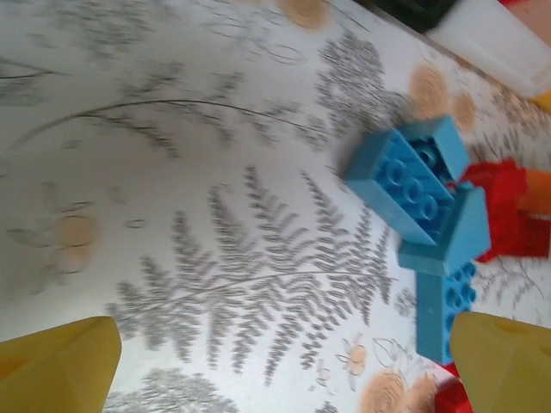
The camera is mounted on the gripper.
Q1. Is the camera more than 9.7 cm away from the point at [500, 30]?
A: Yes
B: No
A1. A: Yes

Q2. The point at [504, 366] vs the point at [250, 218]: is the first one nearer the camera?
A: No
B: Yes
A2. B: Yes

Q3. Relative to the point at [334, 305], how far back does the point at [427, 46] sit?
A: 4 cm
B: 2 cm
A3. A: 4 cm

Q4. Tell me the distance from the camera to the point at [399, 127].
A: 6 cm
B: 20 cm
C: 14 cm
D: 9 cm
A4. B: 20 cm

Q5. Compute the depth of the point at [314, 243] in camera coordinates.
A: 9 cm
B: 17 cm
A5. B: 17 cm

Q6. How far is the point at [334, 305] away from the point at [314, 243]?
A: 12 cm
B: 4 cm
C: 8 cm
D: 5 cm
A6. B: 4 cm

